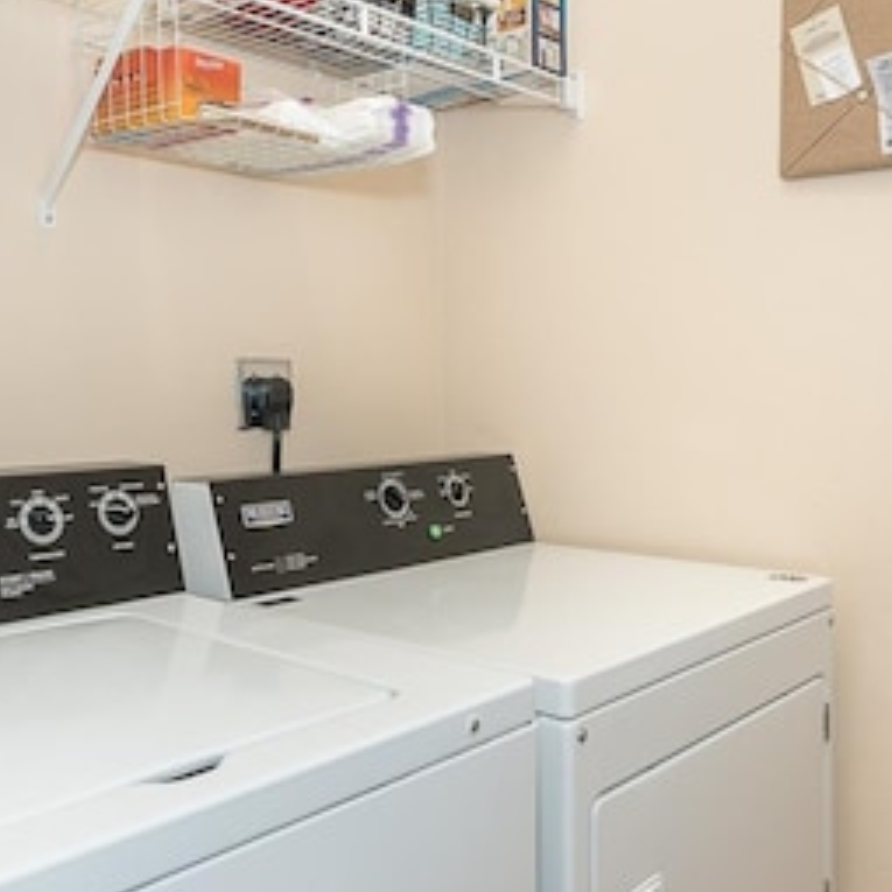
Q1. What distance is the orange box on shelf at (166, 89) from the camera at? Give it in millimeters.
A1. It's 1337 mm away.

